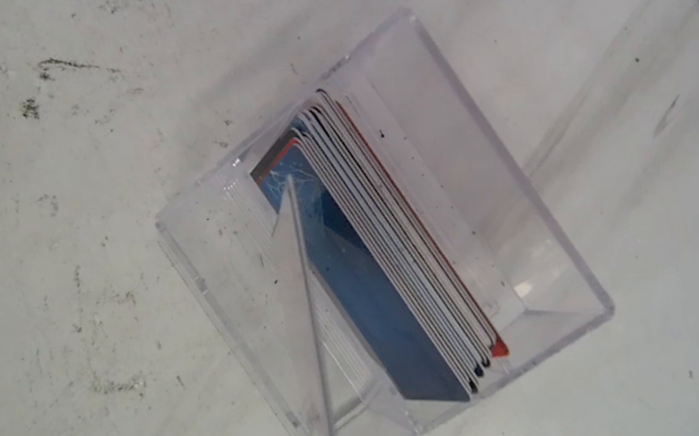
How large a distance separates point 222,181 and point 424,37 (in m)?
0.098

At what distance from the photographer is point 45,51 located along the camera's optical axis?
21.7cm

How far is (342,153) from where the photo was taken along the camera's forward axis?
15.3 centimetres

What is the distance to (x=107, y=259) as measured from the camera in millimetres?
222

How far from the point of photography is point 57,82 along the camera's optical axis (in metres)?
0.218

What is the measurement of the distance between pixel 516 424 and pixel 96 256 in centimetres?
18.3

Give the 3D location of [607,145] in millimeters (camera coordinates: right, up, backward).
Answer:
(102, 28, -220)

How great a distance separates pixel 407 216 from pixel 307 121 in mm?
38

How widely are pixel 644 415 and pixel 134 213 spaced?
8.67 inches

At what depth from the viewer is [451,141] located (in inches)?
8.66

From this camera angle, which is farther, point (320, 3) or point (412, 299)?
point (320, 3)

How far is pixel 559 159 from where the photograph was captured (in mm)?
221

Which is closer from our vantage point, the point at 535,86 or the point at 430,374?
the point at 430,374

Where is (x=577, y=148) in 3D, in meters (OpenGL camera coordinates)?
(0.091, 0.026, -0.220)

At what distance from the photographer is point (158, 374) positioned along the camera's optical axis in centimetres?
22.5

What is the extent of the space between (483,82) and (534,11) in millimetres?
33

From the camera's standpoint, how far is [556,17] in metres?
0.217

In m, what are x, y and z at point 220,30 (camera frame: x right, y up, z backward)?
(-0.052, 0.071, -0.217)

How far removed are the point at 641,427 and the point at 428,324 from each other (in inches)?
5.15

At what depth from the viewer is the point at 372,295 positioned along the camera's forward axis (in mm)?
161
